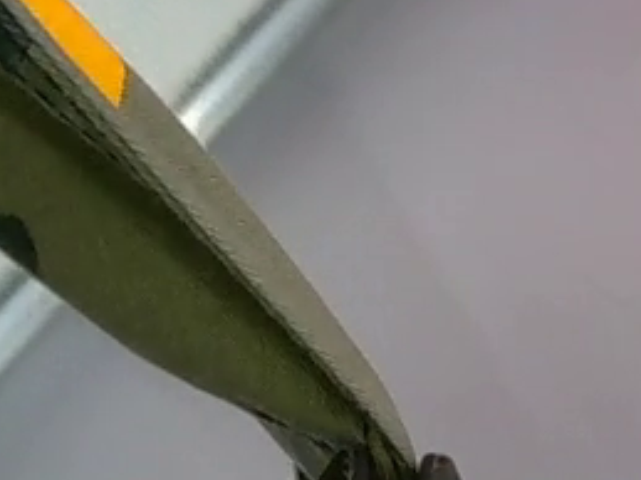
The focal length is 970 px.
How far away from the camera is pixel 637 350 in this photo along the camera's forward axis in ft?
0.763

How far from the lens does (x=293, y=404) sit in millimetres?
139

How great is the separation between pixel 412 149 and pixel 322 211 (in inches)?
1.48

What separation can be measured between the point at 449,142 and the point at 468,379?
0.097 meters

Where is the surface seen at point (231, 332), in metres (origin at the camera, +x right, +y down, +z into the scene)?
(-0.012, 0.013, 0.139)

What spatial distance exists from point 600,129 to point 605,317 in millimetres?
69

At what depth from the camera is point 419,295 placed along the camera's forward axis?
0.957 ft

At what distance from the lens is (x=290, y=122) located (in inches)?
15.13

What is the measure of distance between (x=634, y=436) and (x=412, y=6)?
0.217m

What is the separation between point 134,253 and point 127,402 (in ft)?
0.753

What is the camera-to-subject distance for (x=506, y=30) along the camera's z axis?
0.345m

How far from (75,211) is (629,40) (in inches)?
8.56

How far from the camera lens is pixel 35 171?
0.140 metres

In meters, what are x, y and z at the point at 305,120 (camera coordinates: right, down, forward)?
(-0.005, -0.045, 0.379)

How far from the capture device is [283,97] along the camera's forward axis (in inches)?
15.57

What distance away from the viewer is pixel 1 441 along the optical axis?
0.379 metres

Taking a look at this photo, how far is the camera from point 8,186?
142 millimetres

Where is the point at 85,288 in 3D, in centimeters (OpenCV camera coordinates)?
(-3.3, 0.7, 14.5)
